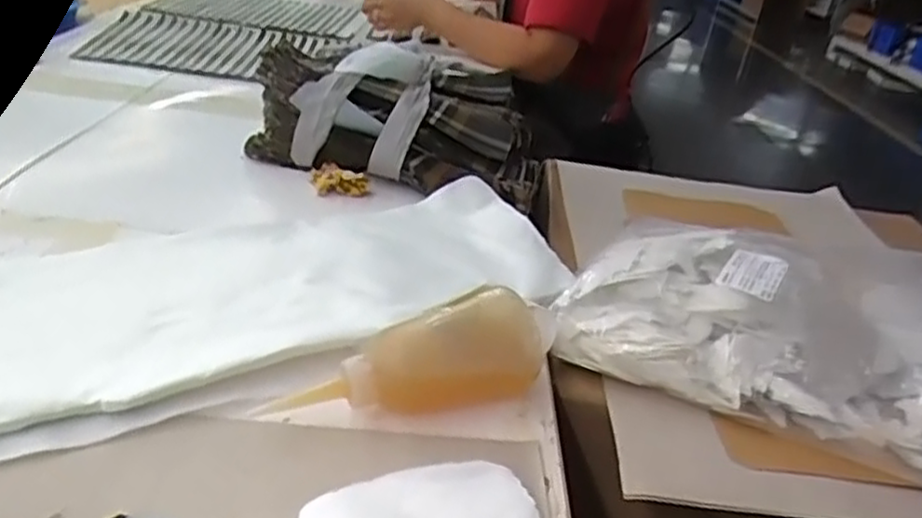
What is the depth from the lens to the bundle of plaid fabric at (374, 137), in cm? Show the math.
Opposite edges: (263, 109), (541, 163)
Physical size across the line of sight ~ 29.5 cm
Size in the image = sqrt((541 - 263)**2 + (163 - 109)**2) = 283 px
Focal length ~ 730 px
Distance = focal length * physical size / size in the image = 730 * 29.5 / 283 = 76.1 cm
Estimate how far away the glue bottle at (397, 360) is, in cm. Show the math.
Opposite edges: (256, 413), (523, 298)
Physical size across the line of sight ~ 17.2 cm
Size in the image = sqrt((523 - 256)**2 + (413 - 298)**2) = 291 px
Distance = focal length * physical size / size in the image = 730 * 17.2 / 291 = 43.1 cm
